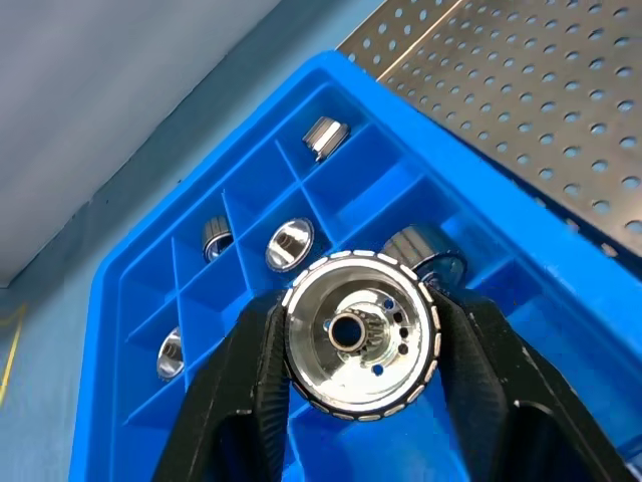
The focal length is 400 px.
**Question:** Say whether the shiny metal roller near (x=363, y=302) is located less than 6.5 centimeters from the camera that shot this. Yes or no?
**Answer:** no

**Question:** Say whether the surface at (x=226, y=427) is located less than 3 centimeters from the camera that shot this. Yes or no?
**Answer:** no

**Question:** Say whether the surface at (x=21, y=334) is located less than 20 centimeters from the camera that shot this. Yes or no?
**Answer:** no

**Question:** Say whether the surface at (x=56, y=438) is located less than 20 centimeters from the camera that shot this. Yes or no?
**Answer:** no

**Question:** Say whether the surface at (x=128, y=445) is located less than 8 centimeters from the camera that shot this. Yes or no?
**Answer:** no

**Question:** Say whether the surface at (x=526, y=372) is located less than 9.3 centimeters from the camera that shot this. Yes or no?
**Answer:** yes

